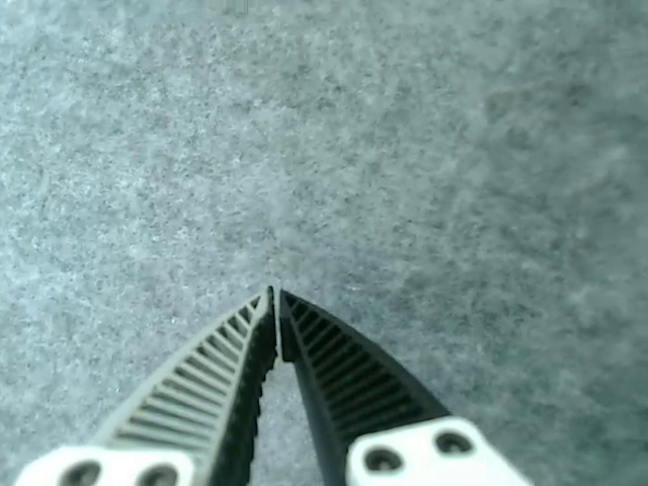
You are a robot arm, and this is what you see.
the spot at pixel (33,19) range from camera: 0.144 meters.
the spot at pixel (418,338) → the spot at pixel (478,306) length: 0.020 meters.
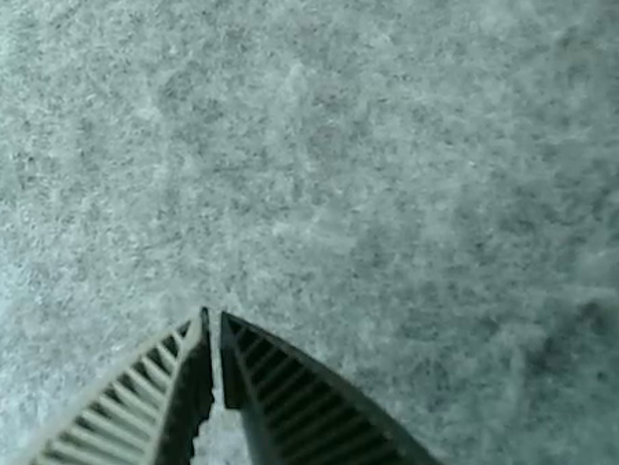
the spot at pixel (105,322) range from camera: 0.157 meters.
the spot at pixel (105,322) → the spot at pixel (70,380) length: 0.017 meters.
